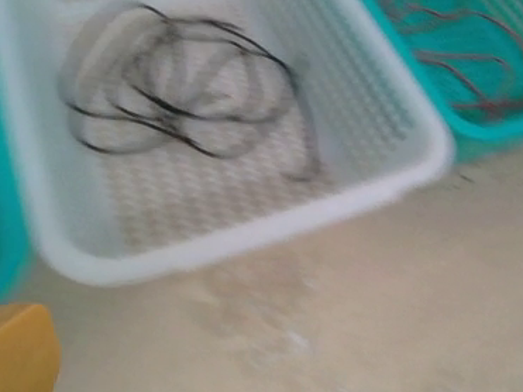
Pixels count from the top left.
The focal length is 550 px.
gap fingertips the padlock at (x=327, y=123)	Not found.
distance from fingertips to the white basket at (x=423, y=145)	300 mm.
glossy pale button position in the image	No glossy pale button visible.
